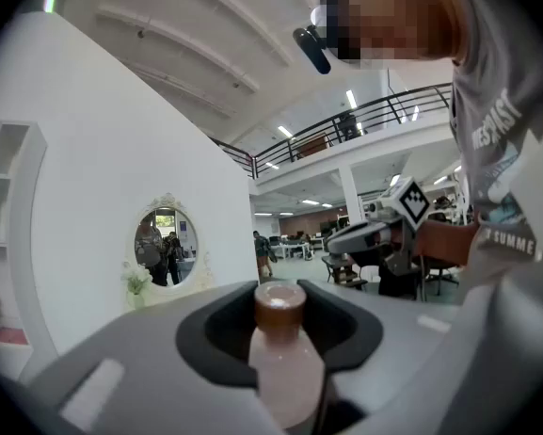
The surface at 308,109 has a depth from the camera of 4.044 metres.
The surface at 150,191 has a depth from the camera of 0.828 metres.
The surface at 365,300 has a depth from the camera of 0.066 metres.
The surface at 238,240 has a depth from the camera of 1.480 metres.
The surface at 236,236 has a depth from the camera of 1.466 metres.
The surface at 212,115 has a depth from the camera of 4.297 metres.
